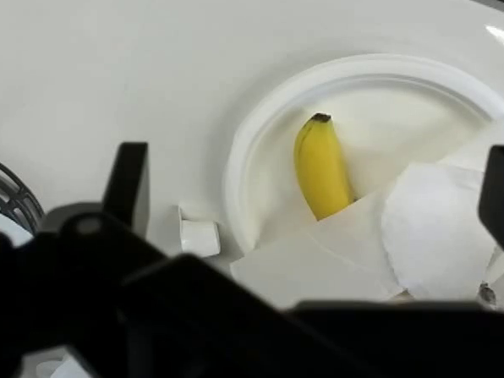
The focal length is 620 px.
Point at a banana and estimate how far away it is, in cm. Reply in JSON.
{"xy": [317, 150], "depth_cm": 44.1}
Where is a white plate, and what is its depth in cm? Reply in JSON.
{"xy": [408, 107], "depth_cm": 44.1}
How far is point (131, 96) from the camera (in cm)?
48.3
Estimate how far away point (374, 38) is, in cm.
43.0
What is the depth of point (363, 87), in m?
0.438
